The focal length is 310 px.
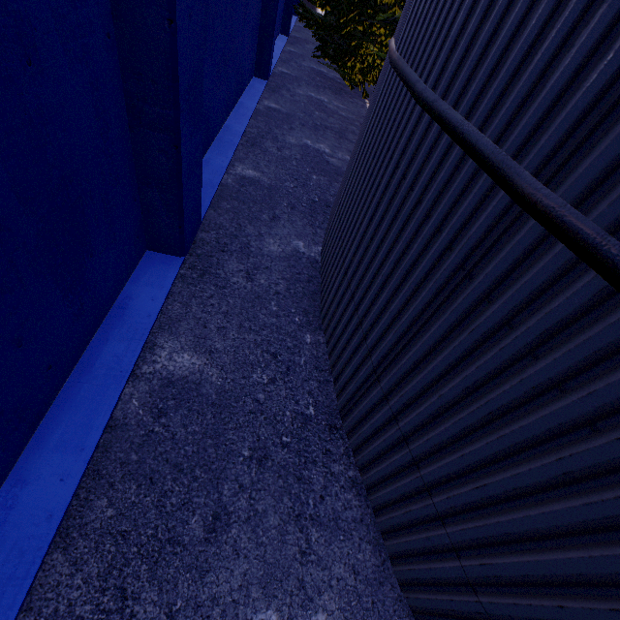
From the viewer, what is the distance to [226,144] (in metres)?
7.04

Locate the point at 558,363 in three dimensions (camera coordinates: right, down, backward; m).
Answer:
(1.15, 0.25, -1.44)

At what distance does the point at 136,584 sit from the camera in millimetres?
2260

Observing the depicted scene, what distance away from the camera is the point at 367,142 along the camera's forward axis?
3.76 meters

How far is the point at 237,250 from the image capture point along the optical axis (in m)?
4.90

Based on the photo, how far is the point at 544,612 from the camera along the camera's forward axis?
5.16 ft

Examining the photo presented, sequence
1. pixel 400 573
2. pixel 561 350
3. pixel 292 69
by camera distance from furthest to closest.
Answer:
1. pixel 292 69
2. pixel 400 573
3. pixel 561 350

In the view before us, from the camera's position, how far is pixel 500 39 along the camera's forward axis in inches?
69.2

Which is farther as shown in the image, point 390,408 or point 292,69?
point 292,69

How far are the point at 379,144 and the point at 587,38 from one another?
2.11 meters

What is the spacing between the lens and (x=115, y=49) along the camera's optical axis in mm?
2691

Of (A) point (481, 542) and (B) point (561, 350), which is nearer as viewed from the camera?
(B) point (561, 350)

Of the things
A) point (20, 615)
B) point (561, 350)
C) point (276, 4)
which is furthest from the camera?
point (276, 4)

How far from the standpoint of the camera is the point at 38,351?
2475 millimetres

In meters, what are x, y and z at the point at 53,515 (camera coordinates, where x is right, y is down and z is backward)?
(-1.94, 1.56, -2.35)

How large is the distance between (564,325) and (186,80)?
12.4 ft

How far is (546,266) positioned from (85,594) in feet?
11.6

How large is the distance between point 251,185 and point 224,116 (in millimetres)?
2687

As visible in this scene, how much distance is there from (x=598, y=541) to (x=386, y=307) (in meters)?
1.83

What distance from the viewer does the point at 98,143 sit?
2713 mm

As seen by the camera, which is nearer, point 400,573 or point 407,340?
point 407,340

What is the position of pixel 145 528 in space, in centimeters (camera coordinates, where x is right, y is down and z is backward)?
(-131, 174, -247)

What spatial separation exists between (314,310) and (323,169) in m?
4.74
